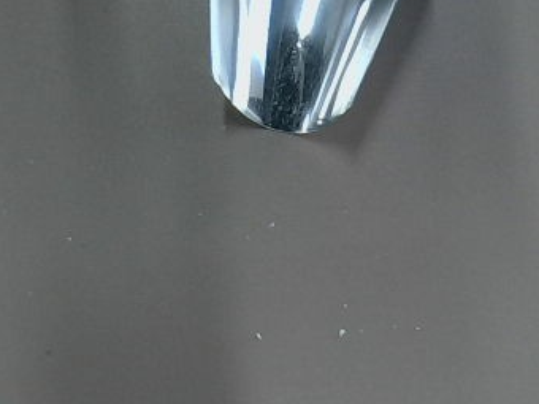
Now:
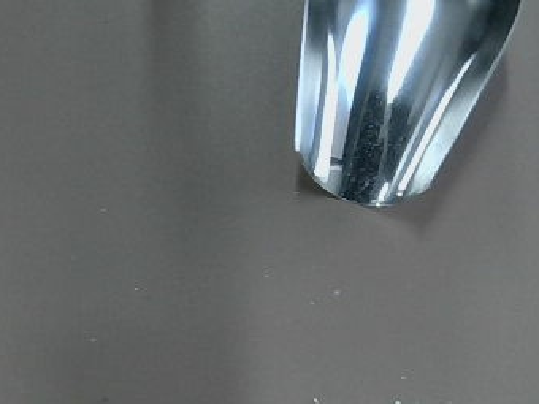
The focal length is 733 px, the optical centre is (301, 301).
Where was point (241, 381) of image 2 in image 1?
[184, 322]
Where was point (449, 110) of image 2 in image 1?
[365, 25]
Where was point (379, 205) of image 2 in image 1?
[307, 131]
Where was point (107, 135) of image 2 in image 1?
[29, 86]
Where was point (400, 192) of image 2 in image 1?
[323, 114]
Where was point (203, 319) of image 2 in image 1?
[141, 263]
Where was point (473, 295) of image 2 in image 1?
[410, 216]
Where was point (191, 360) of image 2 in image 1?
[131, 306]
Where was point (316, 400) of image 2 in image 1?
[260, 335]
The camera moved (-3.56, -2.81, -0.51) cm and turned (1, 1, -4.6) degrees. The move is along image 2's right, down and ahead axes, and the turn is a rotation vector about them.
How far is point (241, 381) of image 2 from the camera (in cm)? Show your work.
In image 1: (184, 322)
Lens distortion: small
With the camera's turn undone = (184, 322) rotated by (-1, -1, 4.6) degrees = (169, 325)
Parallax in x = 169 - 241 = -72 px
Pixels from centre = 169 - 301 = -132 px
Depth = (focal length * move right - pixels from centre * move ahead) / parallax = (733 * (-3.56) - (-132) * (-0.51)) / (-72) = (-2609.48 - 67.32) / (-72) = -2676.8 / (-72) = 37.2 cm
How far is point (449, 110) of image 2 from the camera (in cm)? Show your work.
In image 1: (365, 25)
Lens distortion: small
With the camera's turn undone = (365, 25) rotated by (-1, -1, 4.6) degrees = (373, 45)
Parallax in x = 373 - 449 = -76 px
Pixels from centre = 373 - 301 = 72 px
Depth = (focal length * move right - pixels from centre * move ahead) / parallax = (733 * (-3.56) - 72 * (-0.51)) / (-76) = (-2609.48 - (-36.72)) / (-76) = -2572.76 / (-76) = 33.9 cm
